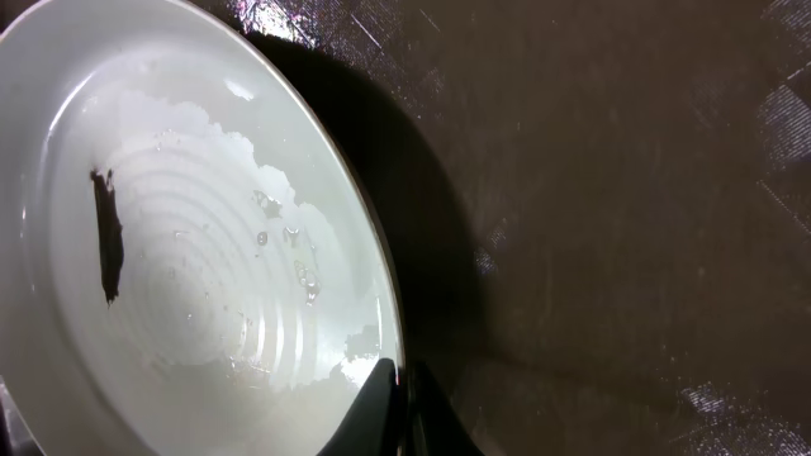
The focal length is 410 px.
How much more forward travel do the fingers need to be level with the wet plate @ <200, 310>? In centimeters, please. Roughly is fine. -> 4 cm from the fingertips.
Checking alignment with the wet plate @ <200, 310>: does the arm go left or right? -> From what I can see, left.
